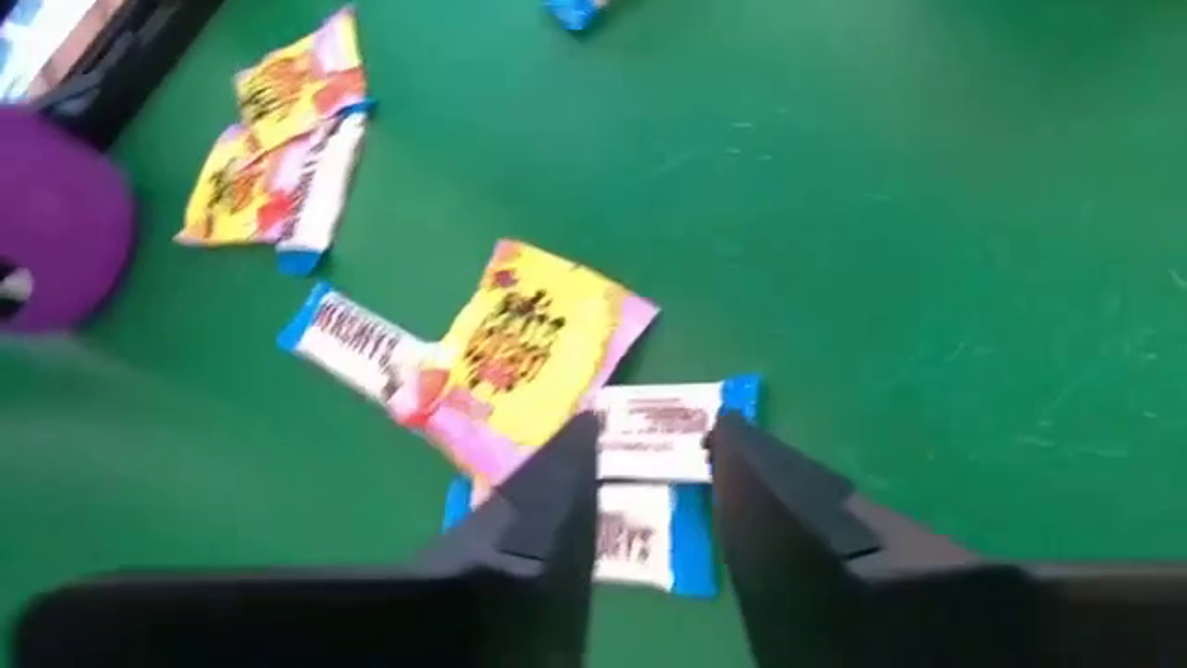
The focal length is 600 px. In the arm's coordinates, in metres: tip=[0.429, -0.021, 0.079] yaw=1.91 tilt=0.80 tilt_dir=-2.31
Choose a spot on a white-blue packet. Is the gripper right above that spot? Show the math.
White-blue packet: at (653, 429)
Going straight down, the gripper lands at: (759, 475)
Error right in the image ≈ -0.030 m
Error up in the image ≈ 0.014 m
Image right, in the arm's axes = (cos(yaw), sin(yaw)) = (cos(1.91), sin(1.91)) = (-0.333, 0.943)
Image up, in the arm's axes = (-sin(yaw), cos(yaw)) = (-0.943, -0.333)
Move = error right · image right + error up · image up = -0.030 · (-0.333, 0.943) + 0.014 · (-0.943, -0.333) = (-0.003, -0.033) m
New position = tip + move = (0.429, -0.021) + (-0.003, -0.033) = (0.426, -0.054) m
Distance to move = √((-0.003)² + (-0.033)²) = 0.033 m
Lined up (within 0.02 m)? 0.033 ≥ 0.02, so no
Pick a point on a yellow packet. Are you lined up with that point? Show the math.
Yellow packet: at (531, 344)
Going straight down, the gripper lands at: (759, 475)
Error right in the image ≈ -0.074 m
Error up in the image ≈ 0.047 m
Image right, in the arm's axes = (cos(yaw), sin(yaw)) = (cos(1.91), sin(1.91)) = (-0.333, 0.943)
Image up, in the arm's axes = (-sin(yaw), cos(yaw)) = (-0.943, -0.333)
Move = error right · image right + error up · image up = -0.074 · (-0.333, 0.943) + 0.047 · (-0.943, -0.333) = (-0.020, -0.085) m
New position = tip + move = (0.429, -0.021) + (-0.020, -0.085) = (0.409, -0.106) m
Distance to move = √((-0.020)² + (-0.085)²) = 0.087 m
Lined up (within 0.02 m)? 0.087 ≥ 0.02, so no
